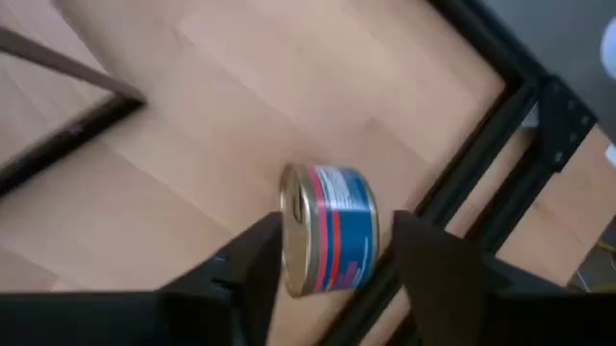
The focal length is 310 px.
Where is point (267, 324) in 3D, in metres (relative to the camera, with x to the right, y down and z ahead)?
(-0.011, 0.040, 0.082)

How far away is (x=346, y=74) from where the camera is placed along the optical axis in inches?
10.13

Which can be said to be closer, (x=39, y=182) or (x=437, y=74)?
(x=39, y=182)

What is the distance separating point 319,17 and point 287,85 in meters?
0.060

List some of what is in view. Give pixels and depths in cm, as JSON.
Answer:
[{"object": "blue-labelled can", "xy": [328, 239], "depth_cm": 16.9}]

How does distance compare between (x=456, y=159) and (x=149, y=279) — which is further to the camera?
(x=456, y=159)

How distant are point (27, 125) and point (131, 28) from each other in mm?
93

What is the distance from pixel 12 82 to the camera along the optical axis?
0.172m

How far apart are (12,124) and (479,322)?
235 millimetres

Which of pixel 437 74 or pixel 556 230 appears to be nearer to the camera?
pixel 437 74

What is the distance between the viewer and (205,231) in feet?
0.796

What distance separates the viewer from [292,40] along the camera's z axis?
0.245 meters

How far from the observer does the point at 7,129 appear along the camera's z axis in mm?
172

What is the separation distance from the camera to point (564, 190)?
313 mm

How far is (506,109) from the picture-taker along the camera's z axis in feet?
0.919

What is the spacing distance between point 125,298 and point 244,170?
0.703ft

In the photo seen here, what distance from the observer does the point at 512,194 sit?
0.952 ft

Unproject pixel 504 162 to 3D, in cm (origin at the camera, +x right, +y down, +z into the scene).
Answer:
(18.7, -0.9, 29.7)
